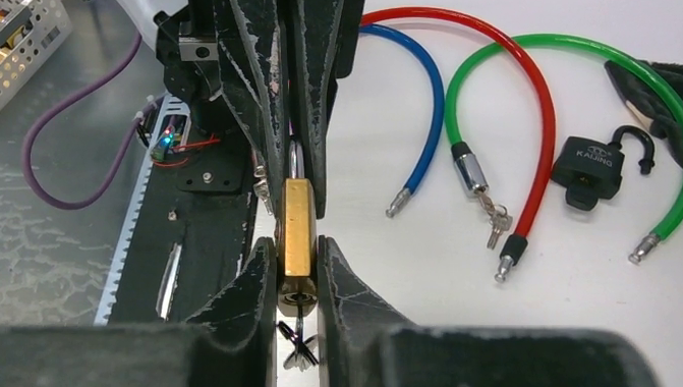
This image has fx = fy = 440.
[INFO] the surface at (588, 244) observed depth: 41.7 centimeters.
[INFO] range to the surface at (567, 132): 48.3 centimeters.
[INFO] lens-to-surface at (198, 206) distance: 43.8 centimeters.
[INFO] spatial distance the surface at (658, 261) to the surface at (567, 132): 15.0 centimeters.
